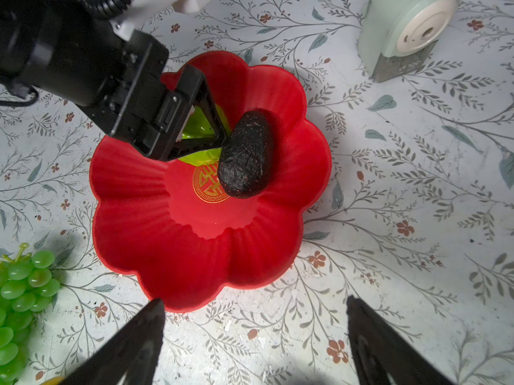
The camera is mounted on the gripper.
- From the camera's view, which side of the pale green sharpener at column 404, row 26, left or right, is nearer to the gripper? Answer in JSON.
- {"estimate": "left"}
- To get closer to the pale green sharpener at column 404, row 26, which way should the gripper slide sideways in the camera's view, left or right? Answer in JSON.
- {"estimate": "right"}
